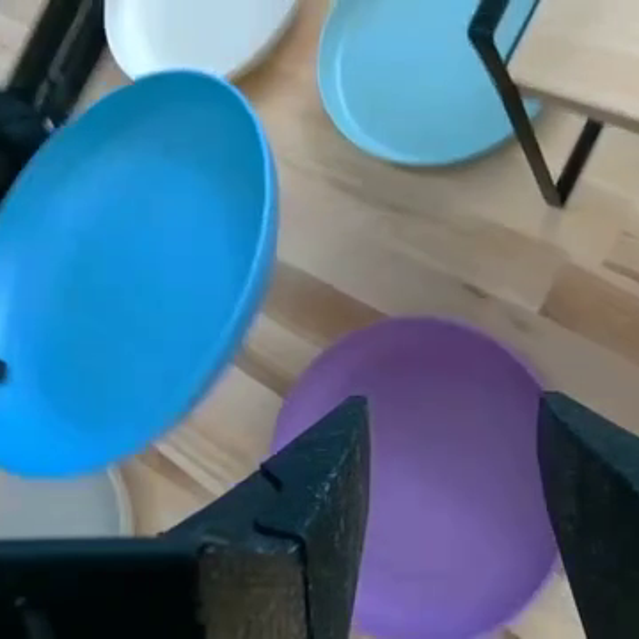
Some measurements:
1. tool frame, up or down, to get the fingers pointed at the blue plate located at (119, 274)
down
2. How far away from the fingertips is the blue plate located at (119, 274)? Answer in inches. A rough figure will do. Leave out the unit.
9
